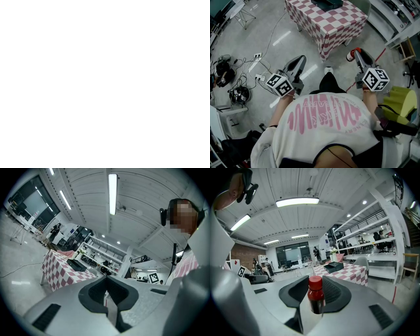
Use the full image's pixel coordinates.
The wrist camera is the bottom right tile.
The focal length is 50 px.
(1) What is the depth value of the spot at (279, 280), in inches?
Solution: Around 91.1 in
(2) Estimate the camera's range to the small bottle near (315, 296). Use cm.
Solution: Around 9.4 cm
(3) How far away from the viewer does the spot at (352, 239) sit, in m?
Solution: Around 5.728 m
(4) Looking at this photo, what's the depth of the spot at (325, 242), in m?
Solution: Around 5.537 m
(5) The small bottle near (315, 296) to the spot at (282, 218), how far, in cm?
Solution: Around 276.4 cm
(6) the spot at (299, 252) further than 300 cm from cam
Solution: Yes
